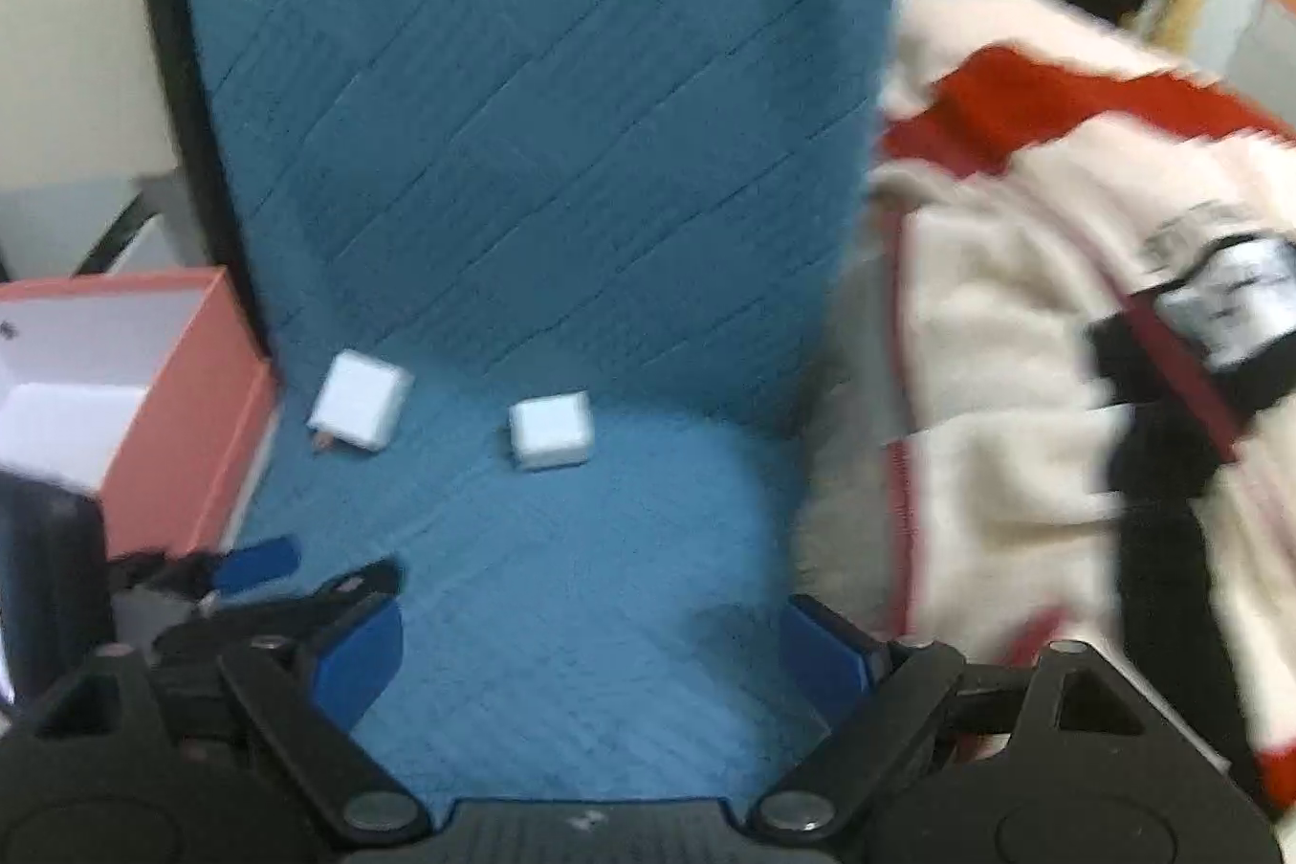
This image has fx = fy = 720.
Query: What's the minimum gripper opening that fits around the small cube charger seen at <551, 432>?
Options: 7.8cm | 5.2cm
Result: 5.2cm
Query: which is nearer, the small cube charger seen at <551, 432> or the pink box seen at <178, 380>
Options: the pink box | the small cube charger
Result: the pink box
